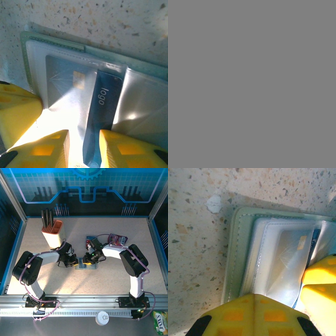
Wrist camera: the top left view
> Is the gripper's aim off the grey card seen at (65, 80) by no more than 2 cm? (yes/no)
No
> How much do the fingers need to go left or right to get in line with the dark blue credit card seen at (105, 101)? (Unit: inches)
Right by 0.5 in
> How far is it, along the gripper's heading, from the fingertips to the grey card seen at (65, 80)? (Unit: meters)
0.018 m
